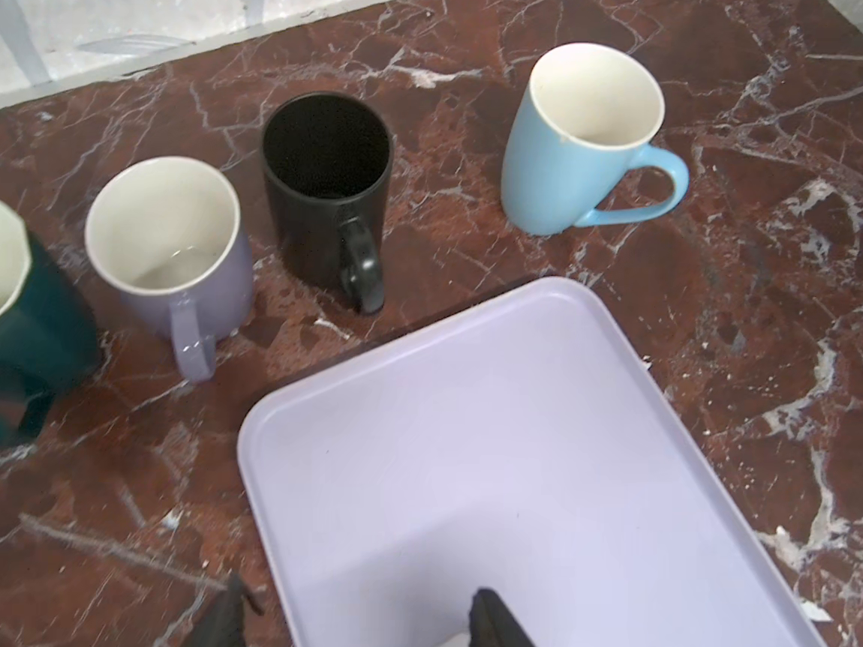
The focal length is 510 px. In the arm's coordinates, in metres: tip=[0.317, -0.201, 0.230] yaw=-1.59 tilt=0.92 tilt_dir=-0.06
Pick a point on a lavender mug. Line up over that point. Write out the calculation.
Lavender mug: at (167, 244)
Spot straight below the gripper: (340, 598)
Error right in the picture ≈ -0.123 m
Error up in the picture ≈ 0.209 m
Picture right, in the arm's axes = (cos(yaw), sin(yaw)) = (cos(-1.59), sin(-1.59)) = (-0.019, -1.000)
Picture up, in the arm's axes = (-sin(yaw), cos(yaw)) = (1.000, -0.019)
Move = error right * picture right + error up * picture up = -0.123 * (-0.019, -1.000) + 0.209 * (1.000, -0.019) = (0.211, 0.119) m
Target = tip + move = (0.317, -0.201) + (0.211, 0.119) = (0.528, -0.082) m
Length of the move = sqrt(0.211^2 + 0.119^2) = 0.242 m
Lined up already (within 0.02 m)? 0.242 >= 0.02, so no
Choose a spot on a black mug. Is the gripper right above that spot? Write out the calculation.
Black mug: at (327, 151)
Spot straight below the gripper: (340, 598)
Error right in the picture ≈ -0.012 m
Error up in the picture ≈ 0.258 m
Picture right, in the arm's axes = (cos(yaw), sin(yaw)) = (cos(-1.59), sin(-1.59)) = (-0.019, -1.000)
Picture up, in the arm's axes = (-sin(yaw), cos(yaw)) = (1.000, -0.019)
Move = error right * picture right + error up * picture up = -0.012 * (-0.019, -1.000) + 0.258 * (1.000, -0.019) = (0.258, 0.007) m
Target = tip + move = (0.317, -0.201) + (0.258, 0.007) = (0.575, -0.194) m
Length of the move = sqrt(0.258^2 + 0.007^2) = 0.258 m
Lined up (within 0.02 m)? 0.258 >= 0.02, so no
